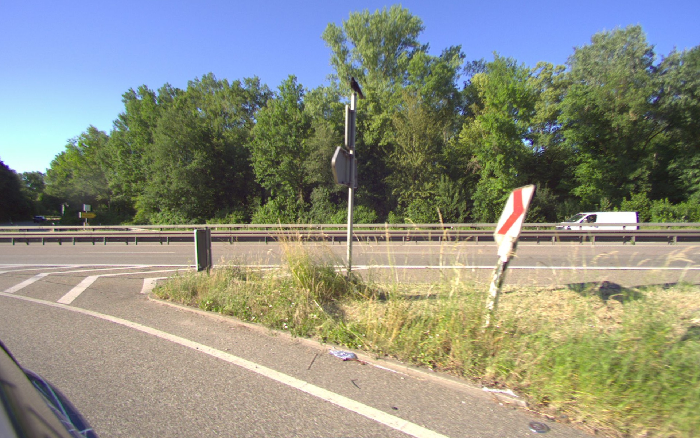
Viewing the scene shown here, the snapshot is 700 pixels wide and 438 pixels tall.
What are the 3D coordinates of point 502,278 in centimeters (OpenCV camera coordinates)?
(364, 136, 841)

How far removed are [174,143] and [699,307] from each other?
151ft

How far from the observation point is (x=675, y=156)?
44.0m

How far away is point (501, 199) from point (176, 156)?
36327mm

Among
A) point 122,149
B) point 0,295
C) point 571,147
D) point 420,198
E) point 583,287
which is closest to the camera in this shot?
point 583,287

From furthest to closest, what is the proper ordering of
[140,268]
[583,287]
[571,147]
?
[571,147]
[140,268]
[583,287]

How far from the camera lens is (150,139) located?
159 ft

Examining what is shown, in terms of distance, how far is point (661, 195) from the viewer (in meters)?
39.1

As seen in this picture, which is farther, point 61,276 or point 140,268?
point 140,268

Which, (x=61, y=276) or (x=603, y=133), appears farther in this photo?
(x=603, y=133)

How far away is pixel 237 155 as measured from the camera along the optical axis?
51333mm

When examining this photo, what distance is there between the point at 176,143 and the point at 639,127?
50.7 metres

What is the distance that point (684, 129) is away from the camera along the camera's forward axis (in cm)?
3741

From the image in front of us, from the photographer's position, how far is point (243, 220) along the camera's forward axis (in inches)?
1722

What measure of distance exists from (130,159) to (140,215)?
830 cm

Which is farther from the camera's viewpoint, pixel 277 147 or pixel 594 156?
pixel 594 156

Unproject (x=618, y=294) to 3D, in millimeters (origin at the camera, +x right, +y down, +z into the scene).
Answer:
(4917, 1329, 6539)

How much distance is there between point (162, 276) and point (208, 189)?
43.6m

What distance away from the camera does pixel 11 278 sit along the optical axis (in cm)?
934

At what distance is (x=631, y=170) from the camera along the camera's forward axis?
37.5 metres

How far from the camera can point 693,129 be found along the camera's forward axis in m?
37.4

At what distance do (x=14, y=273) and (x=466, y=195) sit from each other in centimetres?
3679

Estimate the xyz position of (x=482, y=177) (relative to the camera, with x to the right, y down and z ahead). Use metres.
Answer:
(15.74, -4.45, 41.35)
